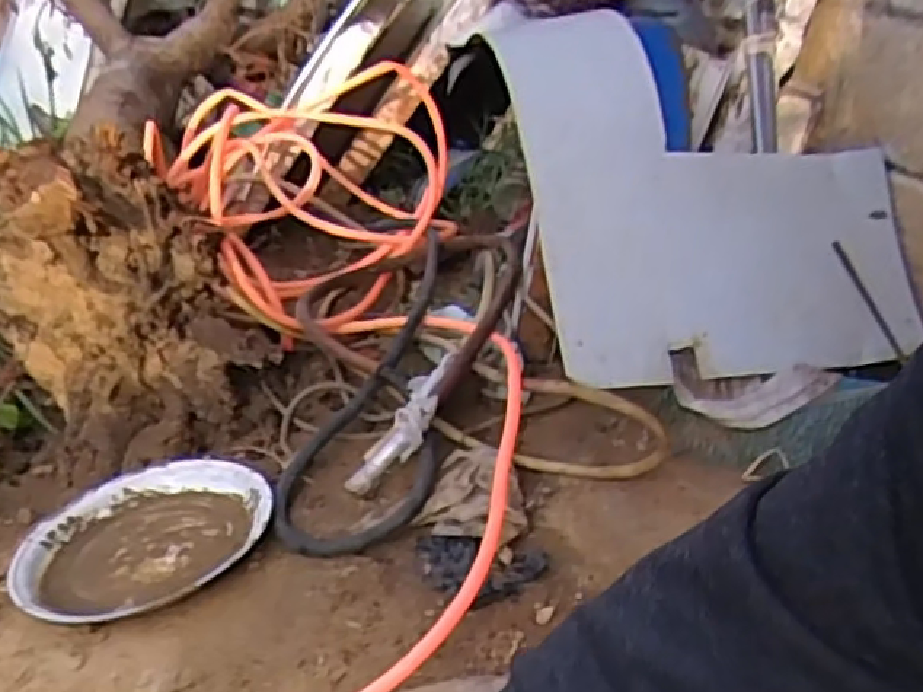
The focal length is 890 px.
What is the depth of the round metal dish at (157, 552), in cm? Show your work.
Endpoints: (8, 595), (273, 488)
True size ≈ 40.6 cm
Size in pixels = sqrt((273 - 8)^2 + (595 - 488)^2) = 286 px
Distance from the camera = focal length * true size / size in pixels = 890 * 40.6 / 286 = 126.3 cm
